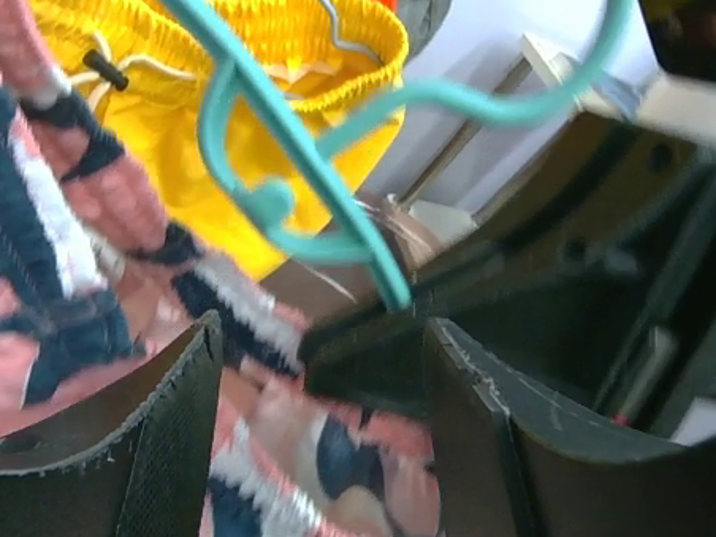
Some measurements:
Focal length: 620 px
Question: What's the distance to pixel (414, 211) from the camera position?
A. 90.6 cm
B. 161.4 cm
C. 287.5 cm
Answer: A

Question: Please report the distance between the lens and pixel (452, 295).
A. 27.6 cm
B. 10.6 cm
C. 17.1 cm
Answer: C

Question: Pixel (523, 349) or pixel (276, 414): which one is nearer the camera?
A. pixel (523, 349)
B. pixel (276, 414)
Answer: A

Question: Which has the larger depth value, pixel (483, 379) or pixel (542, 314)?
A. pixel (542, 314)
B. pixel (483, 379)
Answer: A

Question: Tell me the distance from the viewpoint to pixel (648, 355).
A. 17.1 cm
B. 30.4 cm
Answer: A

